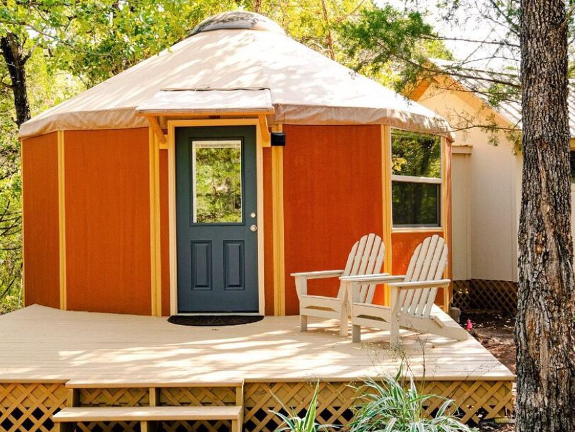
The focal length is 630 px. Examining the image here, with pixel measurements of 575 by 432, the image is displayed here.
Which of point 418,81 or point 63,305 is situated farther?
point 63,305

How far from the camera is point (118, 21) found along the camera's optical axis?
21.2 feet

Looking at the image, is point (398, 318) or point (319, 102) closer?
point (398, 318)

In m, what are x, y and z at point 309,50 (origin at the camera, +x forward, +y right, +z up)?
(7.78, 0.27, 2.03)

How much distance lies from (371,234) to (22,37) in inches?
183

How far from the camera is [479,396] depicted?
3.85m

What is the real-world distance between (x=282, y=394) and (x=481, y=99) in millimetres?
6295

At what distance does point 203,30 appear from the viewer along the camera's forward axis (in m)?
8.05

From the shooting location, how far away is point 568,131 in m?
3.08

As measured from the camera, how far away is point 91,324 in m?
5.71

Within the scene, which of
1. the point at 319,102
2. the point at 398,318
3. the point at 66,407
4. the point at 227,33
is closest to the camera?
the point at 66,407

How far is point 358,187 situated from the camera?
6237mm

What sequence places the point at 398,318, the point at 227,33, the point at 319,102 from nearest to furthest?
the point at 398,318 → the point at 319,102 → the point at 227,33

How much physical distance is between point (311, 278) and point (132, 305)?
1.83 metres

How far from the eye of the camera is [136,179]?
6.21 meters

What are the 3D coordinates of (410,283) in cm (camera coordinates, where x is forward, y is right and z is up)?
(462, 89, -49)

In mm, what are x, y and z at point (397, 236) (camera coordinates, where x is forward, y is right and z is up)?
(6485, 1121, -208)

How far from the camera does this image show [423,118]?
6.66 m

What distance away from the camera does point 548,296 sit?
3.01 m

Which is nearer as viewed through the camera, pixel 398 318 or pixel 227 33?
pixel 398 318

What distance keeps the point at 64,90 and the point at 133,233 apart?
455 inches

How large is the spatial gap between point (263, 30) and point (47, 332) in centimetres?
446

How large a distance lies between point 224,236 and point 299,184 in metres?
0.89
